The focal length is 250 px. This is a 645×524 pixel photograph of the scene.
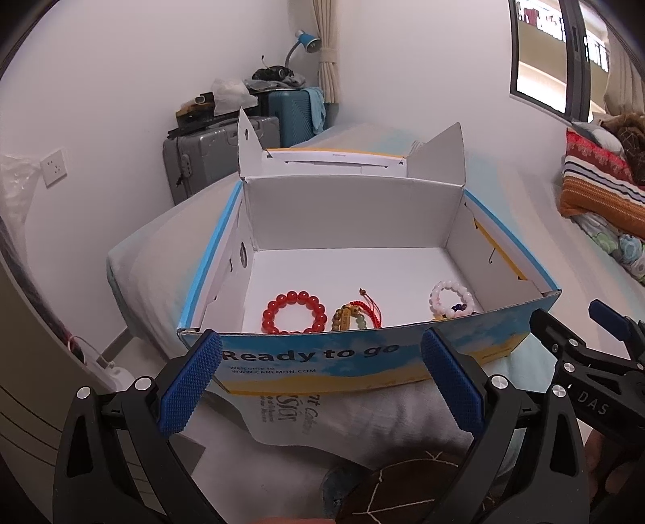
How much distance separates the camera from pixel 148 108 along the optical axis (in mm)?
595

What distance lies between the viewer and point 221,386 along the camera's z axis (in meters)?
0.19

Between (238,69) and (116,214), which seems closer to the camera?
(116,214)

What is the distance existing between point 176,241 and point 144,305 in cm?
13.2

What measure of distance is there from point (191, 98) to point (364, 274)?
97.9 centimetres

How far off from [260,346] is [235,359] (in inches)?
1.14

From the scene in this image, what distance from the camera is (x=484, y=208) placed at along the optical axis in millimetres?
284

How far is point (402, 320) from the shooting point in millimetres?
283

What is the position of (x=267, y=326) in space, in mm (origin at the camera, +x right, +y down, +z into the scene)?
(-58, 67, 262)

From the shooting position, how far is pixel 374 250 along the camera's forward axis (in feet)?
1.27

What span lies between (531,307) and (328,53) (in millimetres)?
1406

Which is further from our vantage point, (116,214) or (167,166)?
(167,166)

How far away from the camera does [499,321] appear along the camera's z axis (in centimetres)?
16.3

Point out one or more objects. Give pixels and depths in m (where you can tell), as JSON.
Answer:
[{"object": "pale pink bead bracelet", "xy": [451, 298]}, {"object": "red bead bracelet", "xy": [294, 312]}, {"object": "open blue-and-yellow cardboard box", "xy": [322, 362], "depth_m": 0.167}]

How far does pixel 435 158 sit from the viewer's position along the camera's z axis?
1.354 feet

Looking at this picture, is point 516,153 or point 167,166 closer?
point 167,166

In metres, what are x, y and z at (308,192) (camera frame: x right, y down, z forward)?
(-0.017, -0.099, 0.324)

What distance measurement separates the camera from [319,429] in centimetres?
26.1
